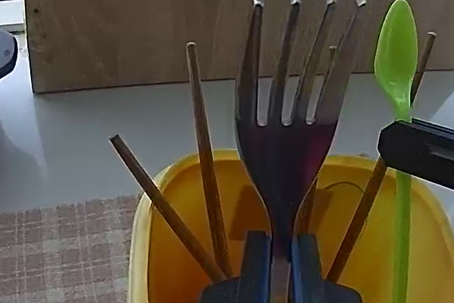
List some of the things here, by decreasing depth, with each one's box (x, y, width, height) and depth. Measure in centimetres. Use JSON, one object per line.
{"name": "wooden chopstick", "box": [326, 32, 111, 250], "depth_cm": 23.3}
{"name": "wooden chopstick", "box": [186, 42, 45, 234], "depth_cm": 20.2}

